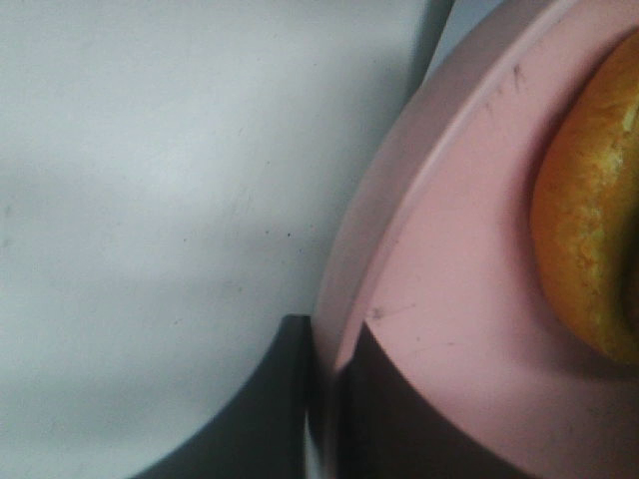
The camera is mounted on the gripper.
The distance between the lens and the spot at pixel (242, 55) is 7.4 inches.
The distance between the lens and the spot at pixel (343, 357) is 3.6 inches.
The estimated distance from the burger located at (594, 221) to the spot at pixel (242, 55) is 5.2 inches.
